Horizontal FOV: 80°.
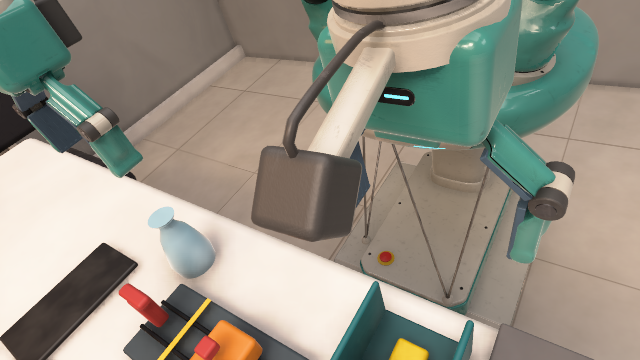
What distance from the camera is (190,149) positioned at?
2104mm

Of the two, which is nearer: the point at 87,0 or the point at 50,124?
the point at 50,124

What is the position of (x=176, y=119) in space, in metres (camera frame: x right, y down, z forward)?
(-0.907, -0.382, 2.393)

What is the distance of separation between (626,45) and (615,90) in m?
0.191

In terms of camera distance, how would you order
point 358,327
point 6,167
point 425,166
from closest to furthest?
point 358,327 < point 6,167 < point 425,166

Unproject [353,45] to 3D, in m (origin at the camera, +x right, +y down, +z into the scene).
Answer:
(0.010, -0.041, 0.115)

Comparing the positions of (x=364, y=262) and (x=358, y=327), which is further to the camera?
(x=364, y=262)

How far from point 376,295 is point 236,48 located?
2.713 meters

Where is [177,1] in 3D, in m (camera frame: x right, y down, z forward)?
(-0.887, -1.111, 2.356)

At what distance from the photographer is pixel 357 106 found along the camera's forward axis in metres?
0.119

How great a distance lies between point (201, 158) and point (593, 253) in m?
1.731

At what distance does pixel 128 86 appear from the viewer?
2.229 m

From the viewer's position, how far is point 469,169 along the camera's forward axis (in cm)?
109.1

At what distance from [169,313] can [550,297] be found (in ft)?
3.534

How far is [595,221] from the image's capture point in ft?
3.995

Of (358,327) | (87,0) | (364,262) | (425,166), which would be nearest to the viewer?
(358,327)

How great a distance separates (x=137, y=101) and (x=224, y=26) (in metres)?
0.845

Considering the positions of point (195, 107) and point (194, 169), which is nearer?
point (194, 169)

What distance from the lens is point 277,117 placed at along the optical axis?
2123 millimetres

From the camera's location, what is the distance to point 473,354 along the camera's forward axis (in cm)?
33.6

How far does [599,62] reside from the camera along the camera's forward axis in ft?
5.291

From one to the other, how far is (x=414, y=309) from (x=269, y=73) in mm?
2360

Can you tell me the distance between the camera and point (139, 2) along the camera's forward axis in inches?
85.42
